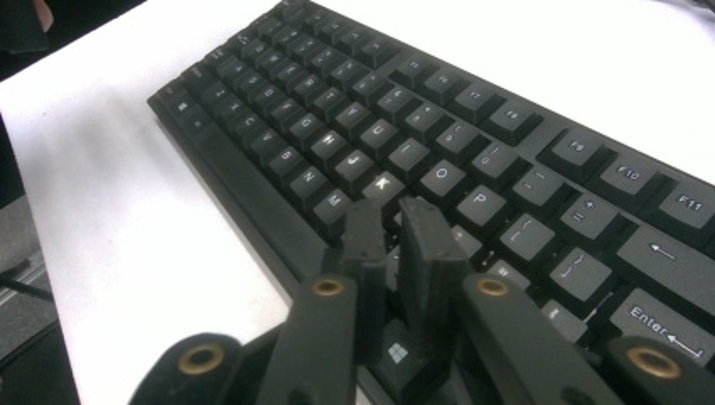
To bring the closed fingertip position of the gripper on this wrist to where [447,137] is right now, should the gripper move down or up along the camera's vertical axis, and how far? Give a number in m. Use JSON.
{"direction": "up", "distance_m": 0.033}

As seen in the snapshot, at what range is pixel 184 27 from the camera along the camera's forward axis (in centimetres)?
31.3

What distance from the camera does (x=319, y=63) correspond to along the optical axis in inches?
7.96

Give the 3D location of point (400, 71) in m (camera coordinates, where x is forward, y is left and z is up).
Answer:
(0.180, -0.021, 0.064)

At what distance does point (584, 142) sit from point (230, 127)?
0.544 feet

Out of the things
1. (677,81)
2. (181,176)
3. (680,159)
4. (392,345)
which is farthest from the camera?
(181,176)

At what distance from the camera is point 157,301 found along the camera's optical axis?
0.170 meters

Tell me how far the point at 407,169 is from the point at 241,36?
0.165 m

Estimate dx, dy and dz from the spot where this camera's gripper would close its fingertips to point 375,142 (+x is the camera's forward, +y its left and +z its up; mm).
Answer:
(49, 1, 33)

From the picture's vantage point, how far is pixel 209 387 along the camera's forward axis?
49 mm

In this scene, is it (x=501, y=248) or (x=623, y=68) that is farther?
(x=623, y=68)

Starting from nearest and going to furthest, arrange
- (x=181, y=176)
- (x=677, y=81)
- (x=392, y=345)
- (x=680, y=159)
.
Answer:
(x=392, y=345) → (x=680, y=159) → (x=677, y=81) → (x=181, y=176)

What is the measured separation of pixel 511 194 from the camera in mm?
133

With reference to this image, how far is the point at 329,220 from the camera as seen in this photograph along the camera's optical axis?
0.147m

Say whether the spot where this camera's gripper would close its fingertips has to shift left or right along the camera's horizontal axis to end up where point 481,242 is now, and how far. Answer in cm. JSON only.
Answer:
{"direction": "right", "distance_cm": 3.5}

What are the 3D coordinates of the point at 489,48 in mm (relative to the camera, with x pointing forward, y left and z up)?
(210, -76, 89)

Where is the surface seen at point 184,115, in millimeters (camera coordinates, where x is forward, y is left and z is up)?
(213, 101, 51)

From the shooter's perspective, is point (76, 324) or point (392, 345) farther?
point (76, 324)

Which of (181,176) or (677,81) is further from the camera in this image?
(181,176)

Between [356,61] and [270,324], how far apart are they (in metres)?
0.138

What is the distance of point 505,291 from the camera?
0.067 metres

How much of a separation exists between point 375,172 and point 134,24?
12.72 inches

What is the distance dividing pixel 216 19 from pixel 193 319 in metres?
0.258

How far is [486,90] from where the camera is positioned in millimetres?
160

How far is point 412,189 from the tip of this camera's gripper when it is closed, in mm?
40

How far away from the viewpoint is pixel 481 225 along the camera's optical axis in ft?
0.421

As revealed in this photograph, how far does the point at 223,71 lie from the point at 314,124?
9.1 centimetres
